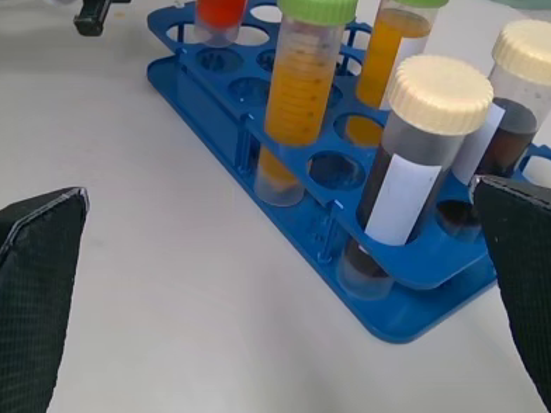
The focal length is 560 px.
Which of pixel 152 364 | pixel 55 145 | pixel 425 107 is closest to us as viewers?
pixel 425 107

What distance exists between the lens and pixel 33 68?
1.162 feet

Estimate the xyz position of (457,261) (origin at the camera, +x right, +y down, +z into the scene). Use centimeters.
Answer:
(7.5, 2.3, 23.8)

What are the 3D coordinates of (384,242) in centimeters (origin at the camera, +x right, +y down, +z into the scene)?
(4.5, 1.5, 23.8)

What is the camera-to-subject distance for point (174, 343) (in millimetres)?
237

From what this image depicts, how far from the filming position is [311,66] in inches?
9.71

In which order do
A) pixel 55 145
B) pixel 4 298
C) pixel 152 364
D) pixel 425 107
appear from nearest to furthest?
pixel 4 298
pixel 425 107
pixel 152 364
pixel 55 145

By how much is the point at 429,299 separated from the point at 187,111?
0.174 m

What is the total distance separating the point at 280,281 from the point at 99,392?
0.316 feet

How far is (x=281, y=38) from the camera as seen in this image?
0.245 m

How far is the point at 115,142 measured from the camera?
319 mm

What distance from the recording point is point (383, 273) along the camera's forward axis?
253mm

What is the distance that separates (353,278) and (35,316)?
198mm

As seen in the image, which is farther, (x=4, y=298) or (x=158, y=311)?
(x=158, y=311)

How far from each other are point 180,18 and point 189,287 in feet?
0.582

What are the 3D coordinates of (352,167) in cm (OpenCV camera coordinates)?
(3.7, -1.9, 27.4)

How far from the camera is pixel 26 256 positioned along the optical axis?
72mm

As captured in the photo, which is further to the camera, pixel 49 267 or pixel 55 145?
pixel 55 145

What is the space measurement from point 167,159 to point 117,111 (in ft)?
0.176

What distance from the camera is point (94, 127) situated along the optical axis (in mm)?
324

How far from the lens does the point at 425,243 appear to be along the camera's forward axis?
242 mm

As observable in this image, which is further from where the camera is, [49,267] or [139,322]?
[139,322]

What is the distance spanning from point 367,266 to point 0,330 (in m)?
0.201
